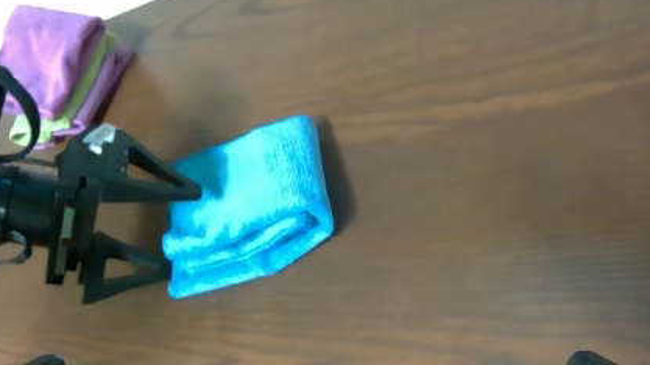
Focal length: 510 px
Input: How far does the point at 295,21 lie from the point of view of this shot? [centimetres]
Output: It's roughly 56.5 cm from the lens.
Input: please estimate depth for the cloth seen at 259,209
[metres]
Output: Maybe 0.381 m.
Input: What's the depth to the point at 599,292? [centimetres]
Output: I'd say 29.1 cm.
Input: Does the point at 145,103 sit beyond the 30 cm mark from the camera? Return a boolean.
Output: True
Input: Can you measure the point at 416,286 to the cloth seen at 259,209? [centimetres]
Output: 12.8 cm
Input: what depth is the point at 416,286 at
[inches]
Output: Around 13.4 in.
